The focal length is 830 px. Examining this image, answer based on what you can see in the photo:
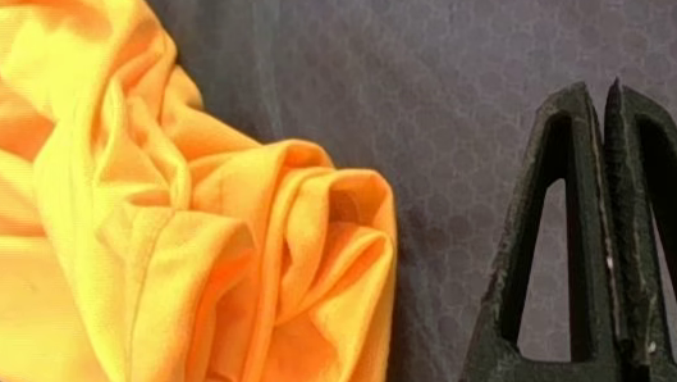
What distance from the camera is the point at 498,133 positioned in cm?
22.5

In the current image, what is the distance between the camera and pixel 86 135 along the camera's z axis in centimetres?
26.6

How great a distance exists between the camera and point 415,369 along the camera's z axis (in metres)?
0.236

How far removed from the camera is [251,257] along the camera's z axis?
0.215 meters

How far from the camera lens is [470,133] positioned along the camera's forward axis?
231 mm

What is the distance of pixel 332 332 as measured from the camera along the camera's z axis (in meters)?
0.218

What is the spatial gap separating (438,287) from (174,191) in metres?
0.077

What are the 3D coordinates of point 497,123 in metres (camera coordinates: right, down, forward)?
(0.044, -0.019, 0.226)

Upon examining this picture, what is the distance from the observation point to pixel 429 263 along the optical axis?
0.234 meters

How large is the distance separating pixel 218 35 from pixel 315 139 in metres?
0.063

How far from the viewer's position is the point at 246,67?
0.965ft

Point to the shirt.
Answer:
(87, 212)

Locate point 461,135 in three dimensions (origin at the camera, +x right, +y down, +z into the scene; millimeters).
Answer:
(35, -16, 233)
